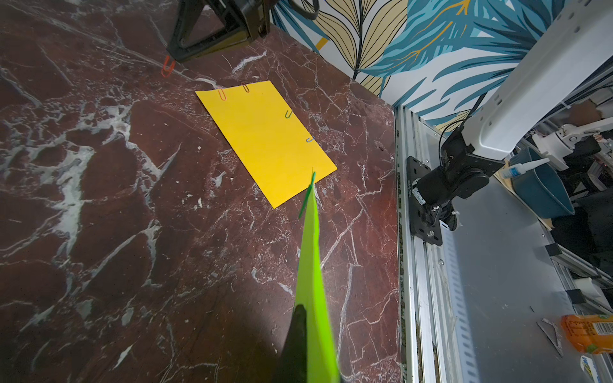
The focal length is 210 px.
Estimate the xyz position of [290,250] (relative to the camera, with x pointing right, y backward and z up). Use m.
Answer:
(-0.020, -0.285, -0.075)

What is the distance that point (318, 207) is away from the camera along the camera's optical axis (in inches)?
13.27

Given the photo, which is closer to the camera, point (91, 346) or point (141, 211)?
point (91, 346)

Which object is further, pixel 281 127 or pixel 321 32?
pixel 321 32

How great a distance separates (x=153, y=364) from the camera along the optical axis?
0.18 metres

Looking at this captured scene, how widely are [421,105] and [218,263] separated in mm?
672

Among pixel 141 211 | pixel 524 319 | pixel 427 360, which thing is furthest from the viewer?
pixel 524 319

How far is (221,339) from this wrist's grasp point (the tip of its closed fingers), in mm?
166

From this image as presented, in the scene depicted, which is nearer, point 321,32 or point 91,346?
point 91,346

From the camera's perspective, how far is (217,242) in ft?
0.82

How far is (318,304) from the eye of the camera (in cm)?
8.8

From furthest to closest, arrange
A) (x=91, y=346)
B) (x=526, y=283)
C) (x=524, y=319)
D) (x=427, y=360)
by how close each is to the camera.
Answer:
(x=526, y=283) → (x=524, y=319) → (x=427, y=360) → (x=91, y=346)

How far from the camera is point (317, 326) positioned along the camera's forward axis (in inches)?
3.05

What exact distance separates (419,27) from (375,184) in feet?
1.26

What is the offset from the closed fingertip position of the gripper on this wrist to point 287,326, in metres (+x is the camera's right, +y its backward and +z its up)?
(-0.021, -0.145, -0.093)

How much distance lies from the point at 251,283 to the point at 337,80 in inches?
19.85

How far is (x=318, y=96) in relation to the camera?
1.579ft

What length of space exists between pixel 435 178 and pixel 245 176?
1.147 ft

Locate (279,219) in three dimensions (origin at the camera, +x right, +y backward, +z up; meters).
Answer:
(-0.036, -0.298, -0.037)

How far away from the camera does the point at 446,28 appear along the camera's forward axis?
1.641 feet

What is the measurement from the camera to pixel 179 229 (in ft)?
0.79

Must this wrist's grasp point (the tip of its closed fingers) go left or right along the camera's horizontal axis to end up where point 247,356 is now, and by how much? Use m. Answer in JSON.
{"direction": "left", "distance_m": 0.058}

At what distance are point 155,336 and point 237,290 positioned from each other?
7.7 cm

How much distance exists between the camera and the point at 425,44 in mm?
532

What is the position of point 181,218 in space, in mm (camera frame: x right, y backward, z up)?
(-142, -245, -30)

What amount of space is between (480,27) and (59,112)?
2.508 ft

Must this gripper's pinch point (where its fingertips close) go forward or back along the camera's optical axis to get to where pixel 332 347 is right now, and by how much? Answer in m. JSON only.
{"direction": "back", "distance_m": 0.025}
